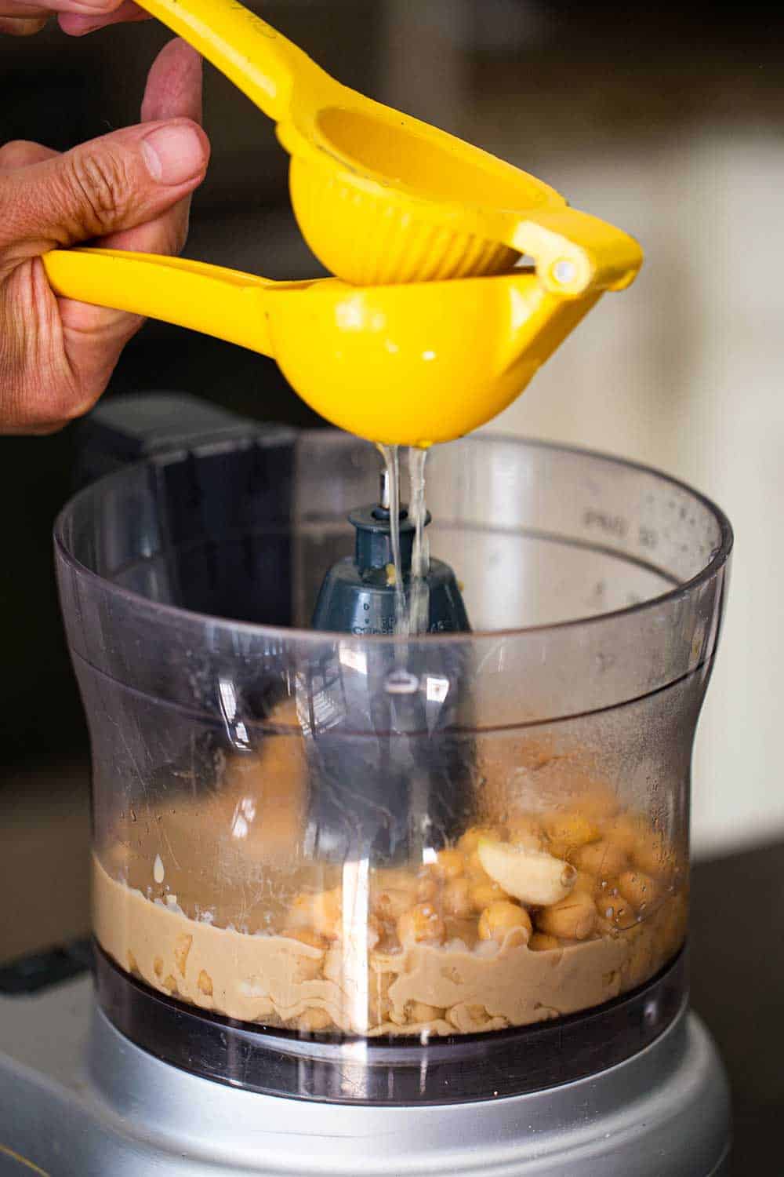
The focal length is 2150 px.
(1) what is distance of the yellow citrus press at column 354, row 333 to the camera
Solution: 58.4 cm or so.
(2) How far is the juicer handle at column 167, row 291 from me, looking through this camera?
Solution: It's 63.4 cm away.
